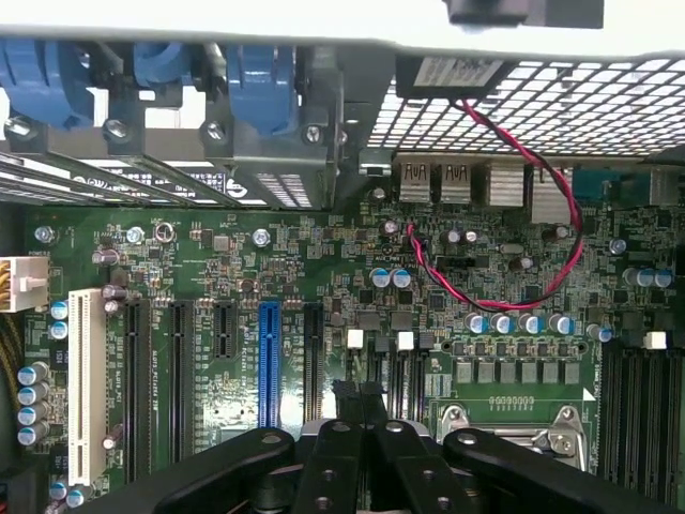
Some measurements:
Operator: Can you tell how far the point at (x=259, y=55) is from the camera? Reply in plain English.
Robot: The range from the camera to the point at (x=259, y=55) is 7.2 cm.
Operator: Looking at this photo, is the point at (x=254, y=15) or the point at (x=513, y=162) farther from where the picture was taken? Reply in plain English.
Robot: Between the point at (x=254, y=15) and the point at (x=513, y=162), the one lying at greater depth is the point at (x=513, y=162).
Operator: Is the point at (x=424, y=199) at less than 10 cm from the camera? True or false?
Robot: false
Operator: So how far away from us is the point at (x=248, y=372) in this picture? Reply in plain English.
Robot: From the lens, the point at (x=248, y=372) is about 20.0 cm away.
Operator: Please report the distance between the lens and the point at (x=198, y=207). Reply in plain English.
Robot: The camera is separated from the point at (x=198, y=207) by 19.6 cm.
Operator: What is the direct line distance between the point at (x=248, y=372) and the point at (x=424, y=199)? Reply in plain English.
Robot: The 3D distance between the point at (x=248, y=372) and the point at (x=424, y=199) comes to 11.4 cm.
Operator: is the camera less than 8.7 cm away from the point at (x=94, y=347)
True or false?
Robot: false
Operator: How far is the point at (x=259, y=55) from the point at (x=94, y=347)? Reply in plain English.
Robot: The 3D distance between the point at (x=259, y=55) and the point at (x=94, y=347) comes to 17.0 cm.
